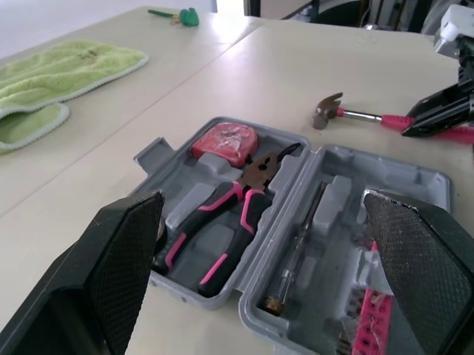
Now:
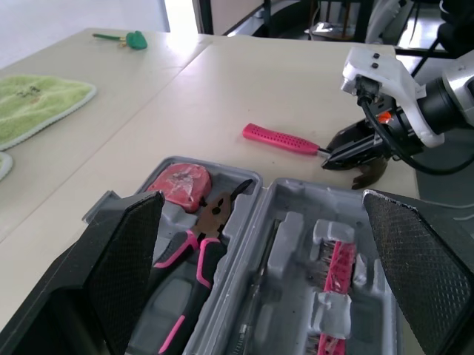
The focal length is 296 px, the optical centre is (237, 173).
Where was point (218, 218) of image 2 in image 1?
[264, 174]
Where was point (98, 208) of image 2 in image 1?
[149, 151]
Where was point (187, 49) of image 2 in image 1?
[237, 30]
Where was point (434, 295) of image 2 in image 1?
on the gripper
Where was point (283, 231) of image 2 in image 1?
[330, 192]
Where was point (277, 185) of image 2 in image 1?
[326, 150]
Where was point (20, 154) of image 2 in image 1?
[76, 107]
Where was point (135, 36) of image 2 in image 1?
[188, 13]
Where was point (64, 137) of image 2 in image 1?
[116, 96]
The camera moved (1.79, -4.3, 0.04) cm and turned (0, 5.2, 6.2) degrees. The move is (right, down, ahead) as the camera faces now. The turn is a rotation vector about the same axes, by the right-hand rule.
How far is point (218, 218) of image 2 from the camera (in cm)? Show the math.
Match in image 1: (264, 174)
Lens distortion: small
Without the rotation = (264, 174) rotated by (0, -5.2, -6.2) degrees = (237, 173)
Disparity in y = 173 - 218 = -45 px
Pixels from centre = 173 - 173 = 0 px
Depth = (focal length * move down - pixels from centre * move ahead) / disparity = (296 * (-4.3) - 0 * 0.04) / (-45) = (-1272.8 - 0) / (-45) = -1272.8 / (-45) = 28.3 cm
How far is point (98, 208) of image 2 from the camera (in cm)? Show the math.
Match in image 1: (149, 151)
Lens distortion: small
Without the rotation = (149, 151) rotated by (0, -5.2, -6.2) degrees = (117, 162)
Disparity in y = 162 - 208 = -46 px
Pixels from centre = 162 - 173 = -11 px
Depth = (focal length * move down - pixels from centre * move ahead) / disparity = (296 * (-4.3) - (-11) * 0.04) / (-46) = (-1272.8 - (-0.44)) / (-46) = -1272.36 / (-46) = 27.7 cm
